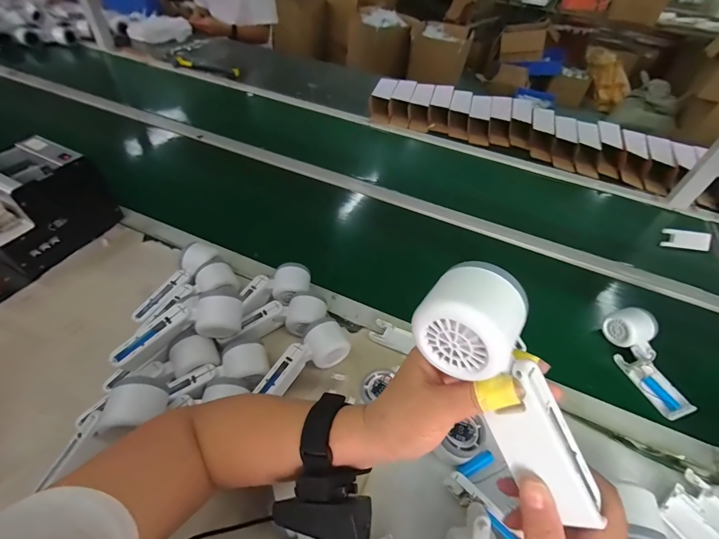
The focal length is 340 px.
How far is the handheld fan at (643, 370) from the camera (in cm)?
53.6
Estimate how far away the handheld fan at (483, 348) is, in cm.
20.8
